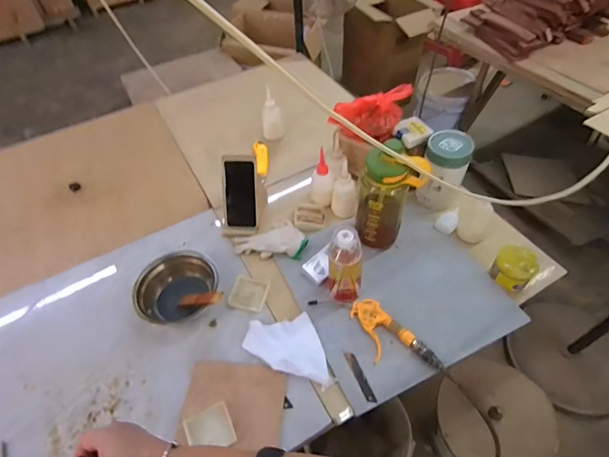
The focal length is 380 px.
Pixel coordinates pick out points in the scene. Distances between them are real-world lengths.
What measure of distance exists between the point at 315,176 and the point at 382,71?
191.3cm

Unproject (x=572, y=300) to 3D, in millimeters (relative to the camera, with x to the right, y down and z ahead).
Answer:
(1172, 316, 1645)

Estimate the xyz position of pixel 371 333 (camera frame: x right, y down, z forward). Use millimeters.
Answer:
(131, 206, 739)

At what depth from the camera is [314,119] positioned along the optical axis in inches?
49.49

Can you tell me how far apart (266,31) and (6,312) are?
2.131 metres

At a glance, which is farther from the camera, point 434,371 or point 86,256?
point 86,256

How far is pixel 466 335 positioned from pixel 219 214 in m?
0.646

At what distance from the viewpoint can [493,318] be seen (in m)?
0.760

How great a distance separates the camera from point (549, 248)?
6.011 ft

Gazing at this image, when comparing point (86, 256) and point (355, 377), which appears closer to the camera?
point (355, 377)

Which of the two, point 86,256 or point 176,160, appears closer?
point 86,256

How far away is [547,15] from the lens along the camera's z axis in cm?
144.0

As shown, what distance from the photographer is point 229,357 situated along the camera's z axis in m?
0.750

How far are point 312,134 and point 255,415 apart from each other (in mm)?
882

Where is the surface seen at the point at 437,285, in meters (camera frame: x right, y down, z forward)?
(0.280, 0.119, 0.787)

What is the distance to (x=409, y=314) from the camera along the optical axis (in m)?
0.761

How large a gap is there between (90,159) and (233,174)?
520mm

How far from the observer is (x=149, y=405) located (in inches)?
27.78

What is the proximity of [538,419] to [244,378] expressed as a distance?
83.2 centimetres

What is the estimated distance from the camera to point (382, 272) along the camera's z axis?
33.55 inches

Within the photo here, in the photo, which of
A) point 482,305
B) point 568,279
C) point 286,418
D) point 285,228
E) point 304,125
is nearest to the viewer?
point 286,418

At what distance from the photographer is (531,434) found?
3.301 ft

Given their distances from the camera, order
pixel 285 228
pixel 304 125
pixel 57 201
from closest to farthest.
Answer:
pixel 285 228, pixel 57 201, pixel 304 125
